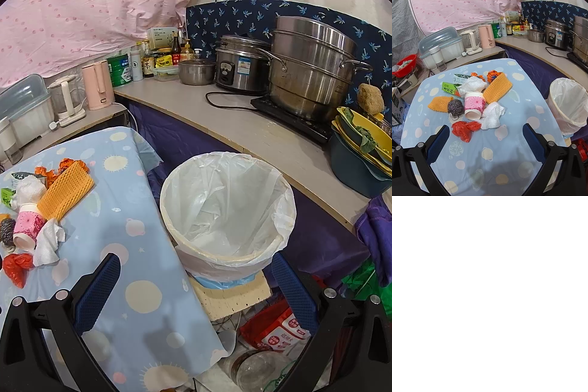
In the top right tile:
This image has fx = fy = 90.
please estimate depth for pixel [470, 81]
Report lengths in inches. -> approx. 12.6 in
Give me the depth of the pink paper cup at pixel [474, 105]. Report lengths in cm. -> approx. 29.3 cm
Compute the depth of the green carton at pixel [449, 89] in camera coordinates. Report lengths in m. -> approx. 0.389 m
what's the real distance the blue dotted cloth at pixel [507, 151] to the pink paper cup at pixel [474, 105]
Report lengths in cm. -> approx. 17.5 cm
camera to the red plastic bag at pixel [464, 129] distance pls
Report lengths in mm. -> approx. 253 mm
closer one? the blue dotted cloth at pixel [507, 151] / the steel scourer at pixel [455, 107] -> the blue dotted cloth
